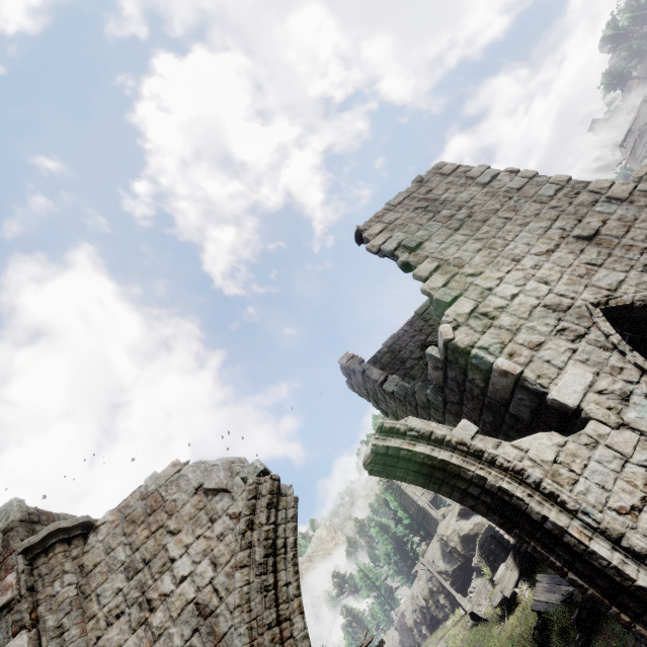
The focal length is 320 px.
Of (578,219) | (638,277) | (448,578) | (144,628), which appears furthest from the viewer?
(448,578)

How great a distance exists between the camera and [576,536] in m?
3.63

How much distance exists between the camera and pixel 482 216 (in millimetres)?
7986

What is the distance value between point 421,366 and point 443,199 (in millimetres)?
5887

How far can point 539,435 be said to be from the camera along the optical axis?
15.3 ft

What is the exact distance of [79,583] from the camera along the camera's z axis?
478 cm

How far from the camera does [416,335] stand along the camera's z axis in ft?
42.6

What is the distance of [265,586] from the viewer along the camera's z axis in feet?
13.4

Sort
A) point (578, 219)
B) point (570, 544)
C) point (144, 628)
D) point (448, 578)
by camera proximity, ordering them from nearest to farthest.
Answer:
point (570, 544), point (144, 628), point (578, 219), point (448, 578)

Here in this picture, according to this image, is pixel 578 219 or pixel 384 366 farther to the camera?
pixel 384 366

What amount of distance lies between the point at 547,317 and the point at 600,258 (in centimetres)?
189

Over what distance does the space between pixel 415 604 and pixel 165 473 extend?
48438mm

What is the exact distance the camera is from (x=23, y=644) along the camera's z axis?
404 centimetres

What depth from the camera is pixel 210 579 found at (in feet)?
14.4

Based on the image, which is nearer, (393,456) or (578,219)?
(393,456)

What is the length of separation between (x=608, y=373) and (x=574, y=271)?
2.27 metres

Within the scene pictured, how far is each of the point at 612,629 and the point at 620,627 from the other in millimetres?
399

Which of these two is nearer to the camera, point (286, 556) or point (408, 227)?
point (286, 556)

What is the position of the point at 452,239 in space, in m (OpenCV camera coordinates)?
(3.07, -2.00, 7.70)

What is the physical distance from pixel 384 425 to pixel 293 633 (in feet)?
9.05

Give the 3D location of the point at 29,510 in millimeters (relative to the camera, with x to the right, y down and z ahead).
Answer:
(-5094, 3249, 5643)

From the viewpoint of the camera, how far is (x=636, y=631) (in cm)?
335

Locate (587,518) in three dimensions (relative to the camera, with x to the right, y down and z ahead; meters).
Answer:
(3.00, 2.21, 3.67)
